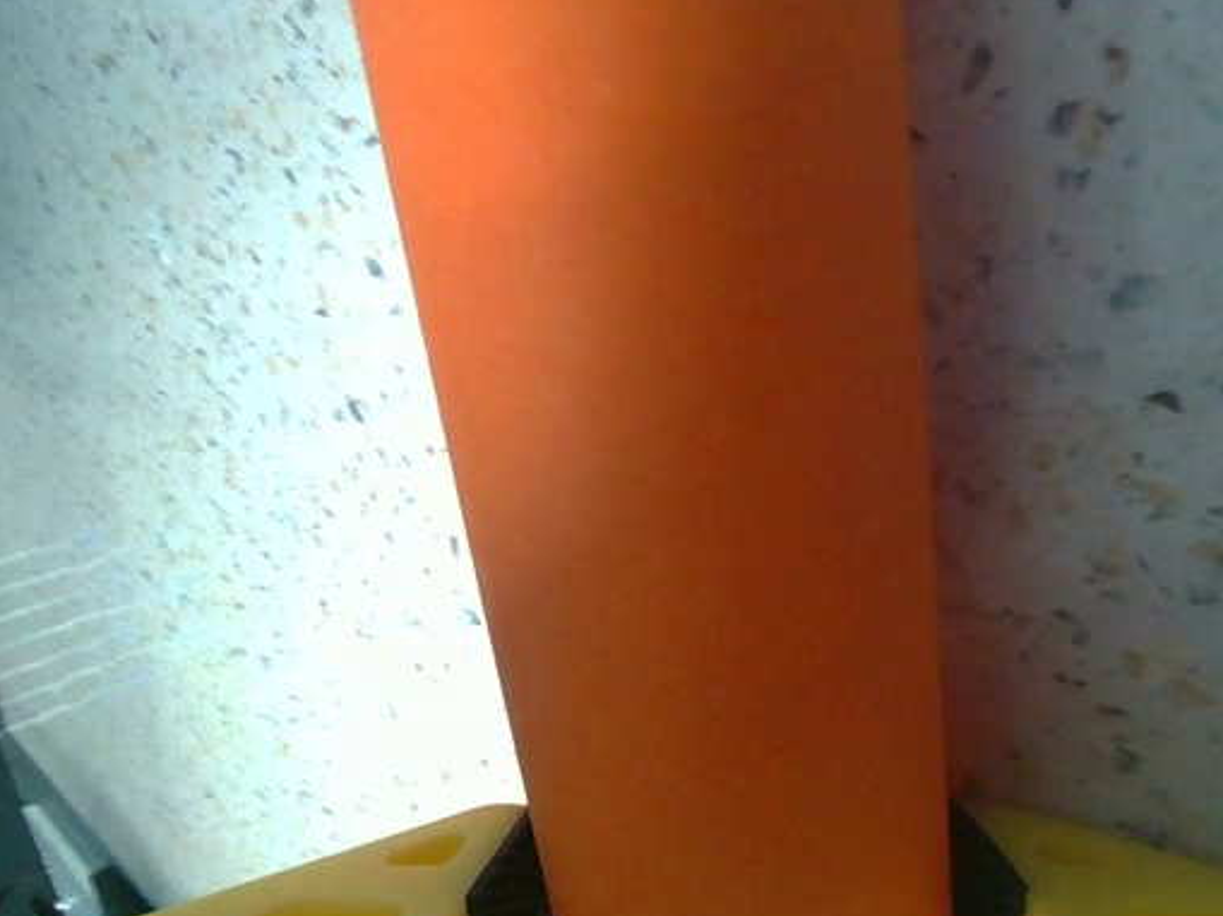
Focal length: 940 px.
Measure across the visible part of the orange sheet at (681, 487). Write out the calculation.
Real size ~ 3.5 cm
Opposite edges: (465, 501), (926, 472)
Apparent size = sqrt((926 - 465)**2 + (501 - 472)**2) = 462 px
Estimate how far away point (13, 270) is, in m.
0.26
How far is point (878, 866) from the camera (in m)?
0.08
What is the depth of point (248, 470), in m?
0.19
